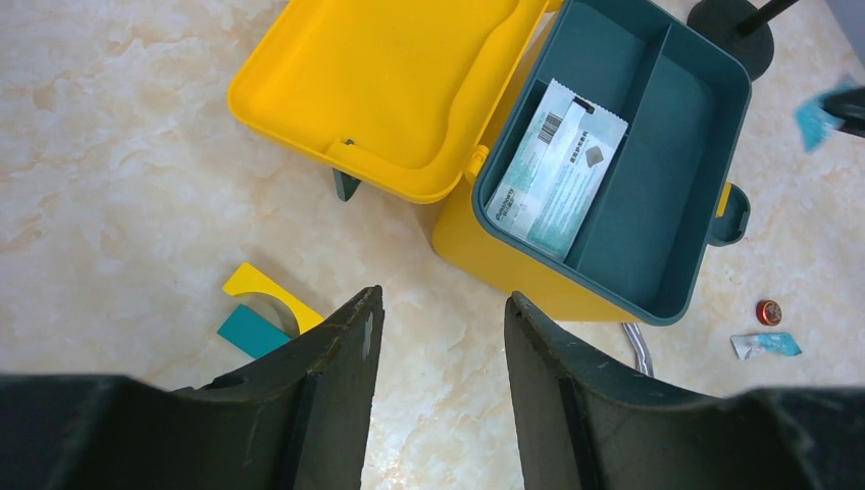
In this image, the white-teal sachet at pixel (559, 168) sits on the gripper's right.
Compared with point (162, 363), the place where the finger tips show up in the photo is higher.
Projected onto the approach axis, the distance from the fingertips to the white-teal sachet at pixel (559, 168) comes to 14 cm.
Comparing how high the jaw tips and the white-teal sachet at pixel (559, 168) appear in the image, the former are lower.
